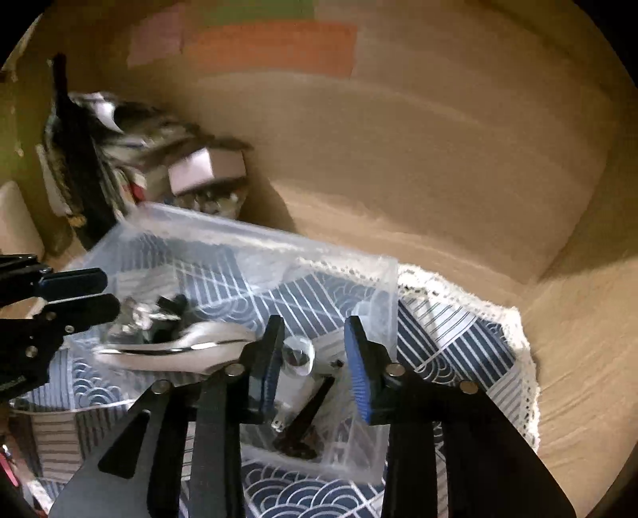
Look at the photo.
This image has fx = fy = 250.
**Distance of the point at <211, 248> from the lens?**
262 millimetres.

**distance from camera to the point at <523, 284>?**
248 millimetres.

**Along the viewing direction, how far away is the point at <348, 301>?**
247 millimetres.

**Need depth of the point at <136, 193> from the camera.**
247 millimetres.

**Camera-to-point at <450, 333> range?**
224 millimetres.

